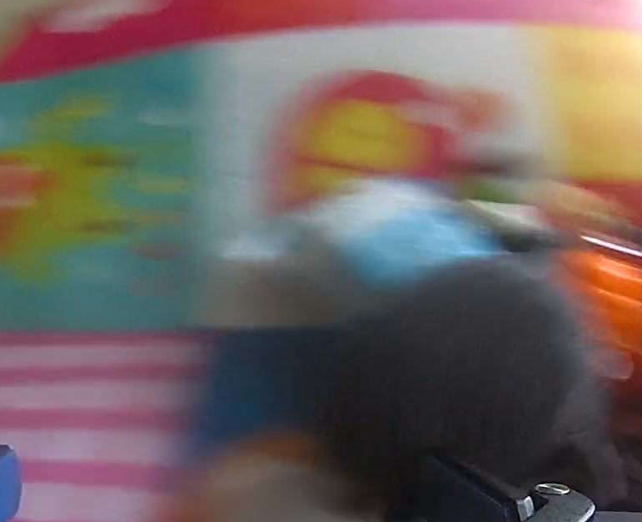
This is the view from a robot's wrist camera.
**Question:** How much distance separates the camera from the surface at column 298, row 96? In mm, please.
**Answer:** Its depth is about 360 millimetres.

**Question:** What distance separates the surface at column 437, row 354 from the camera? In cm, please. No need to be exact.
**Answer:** The surface at column 437, row 354 sits about 16 centimetres away.

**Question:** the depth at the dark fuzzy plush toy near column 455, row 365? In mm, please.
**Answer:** Somewhere near 162 millimetres.

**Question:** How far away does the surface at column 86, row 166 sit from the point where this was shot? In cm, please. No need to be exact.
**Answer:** I'd estimate 36 centimetres.

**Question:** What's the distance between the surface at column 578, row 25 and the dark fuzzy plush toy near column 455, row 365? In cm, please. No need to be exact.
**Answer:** My estimate is 29 centimetres.

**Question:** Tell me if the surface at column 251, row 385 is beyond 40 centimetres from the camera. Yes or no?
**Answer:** No

